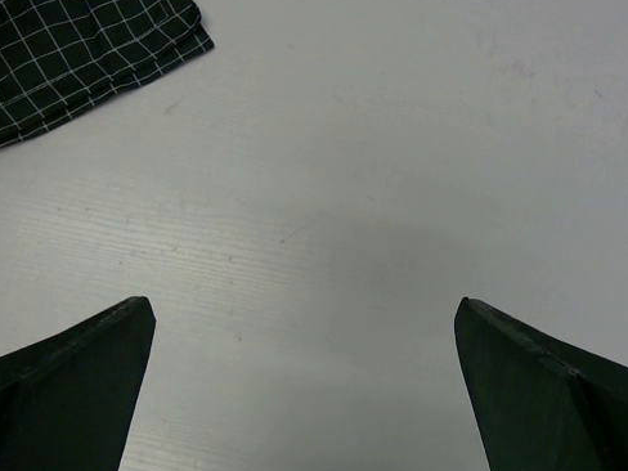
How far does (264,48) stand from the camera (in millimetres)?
357

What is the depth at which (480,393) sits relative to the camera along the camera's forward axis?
12.8 cm

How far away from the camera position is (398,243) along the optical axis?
13.47 inches

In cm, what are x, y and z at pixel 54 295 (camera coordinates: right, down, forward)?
(-16.1, 3.7, 30.9)

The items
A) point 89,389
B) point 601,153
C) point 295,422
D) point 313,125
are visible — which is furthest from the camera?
point 601,153

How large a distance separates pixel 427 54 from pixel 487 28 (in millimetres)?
53

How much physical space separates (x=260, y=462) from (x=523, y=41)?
350 millimetres

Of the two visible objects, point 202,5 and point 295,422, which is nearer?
point 295,422

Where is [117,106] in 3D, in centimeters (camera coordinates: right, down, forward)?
(-13.2, -8.7, 33.6)

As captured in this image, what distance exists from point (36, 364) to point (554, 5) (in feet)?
1.418

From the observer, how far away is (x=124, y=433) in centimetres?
12.6

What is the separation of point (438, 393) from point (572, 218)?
0.157m

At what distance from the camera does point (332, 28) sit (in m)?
0.366

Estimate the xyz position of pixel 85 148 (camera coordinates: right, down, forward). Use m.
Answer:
(-0.150, -0.057, 0.328)

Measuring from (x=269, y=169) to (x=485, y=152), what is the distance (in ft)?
0.505

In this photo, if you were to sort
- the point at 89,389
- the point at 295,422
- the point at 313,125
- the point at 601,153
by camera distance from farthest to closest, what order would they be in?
1. the point at 601,153
2. the point at 313,125
3. the point at 295,422
4. the point at 89,389

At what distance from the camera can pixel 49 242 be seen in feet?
1.032

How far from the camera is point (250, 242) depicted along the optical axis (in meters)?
0.330

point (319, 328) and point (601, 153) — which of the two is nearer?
point (319, 328)

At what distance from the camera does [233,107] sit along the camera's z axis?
346 millimetres

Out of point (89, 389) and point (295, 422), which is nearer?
point (89, 389)

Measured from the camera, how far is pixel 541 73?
380mm

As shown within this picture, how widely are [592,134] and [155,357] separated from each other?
1.129 feet
